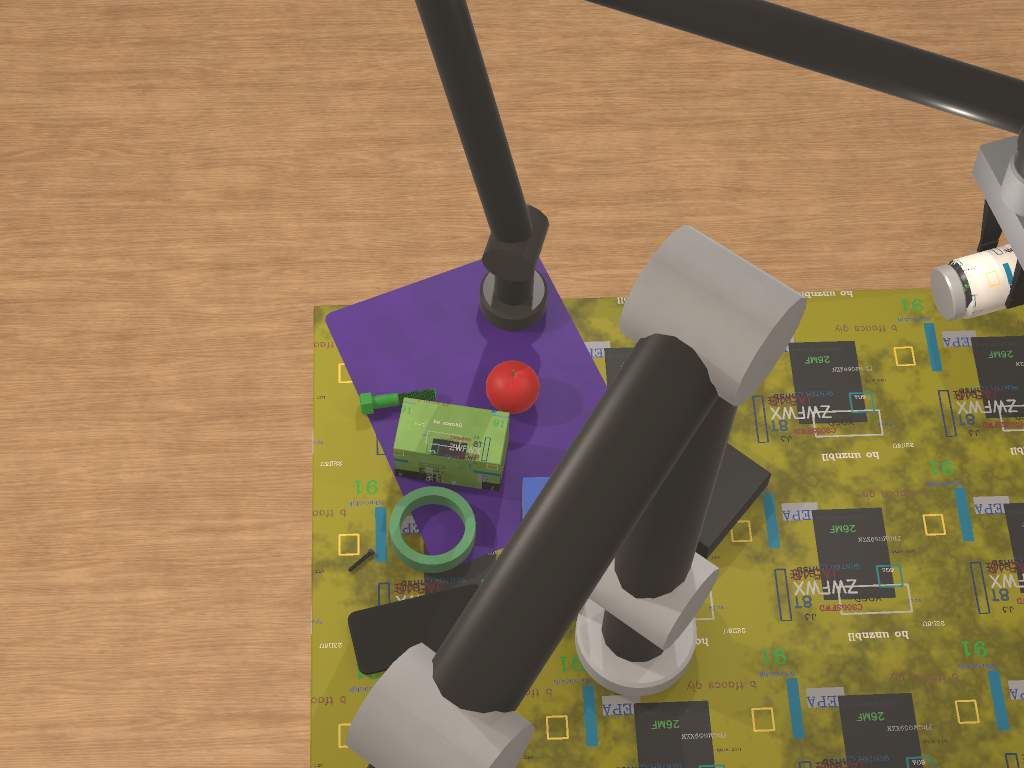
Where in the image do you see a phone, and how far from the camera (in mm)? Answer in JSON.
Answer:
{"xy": [405, 626], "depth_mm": 2022}

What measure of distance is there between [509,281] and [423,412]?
19.7 centimetres

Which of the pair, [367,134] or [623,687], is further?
[367,134]

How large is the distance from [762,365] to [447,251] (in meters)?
1.948

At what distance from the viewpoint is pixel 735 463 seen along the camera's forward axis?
2.102m

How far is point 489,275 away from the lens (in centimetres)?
221.9

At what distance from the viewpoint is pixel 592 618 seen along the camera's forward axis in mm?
2002

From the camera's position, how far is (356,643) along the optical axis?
2.011m

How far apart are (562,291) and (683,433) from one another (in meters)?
1.896

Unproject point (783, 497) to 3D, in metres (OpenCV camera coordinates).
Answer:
(0.319, 0.133, 2.119)

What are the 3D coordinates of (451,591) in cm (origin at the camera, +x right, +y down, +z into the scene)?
(-6.9, 23.5, 204.3)

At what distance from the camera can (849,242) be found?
11.019 feet

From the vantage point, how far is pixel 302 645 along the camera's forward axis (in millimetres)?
2949

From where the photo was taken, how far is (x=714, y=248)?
4.646 ft

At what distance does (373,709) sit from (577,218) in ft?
6.778

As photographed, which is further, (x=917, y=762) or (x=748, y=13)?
(x=917, y=762)

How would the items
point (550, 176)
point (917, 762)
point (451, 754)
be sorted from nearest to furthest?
point (451, 754) → point (917, 762) → point (550, 176)

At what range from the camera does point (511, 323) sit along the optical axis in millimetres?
2202
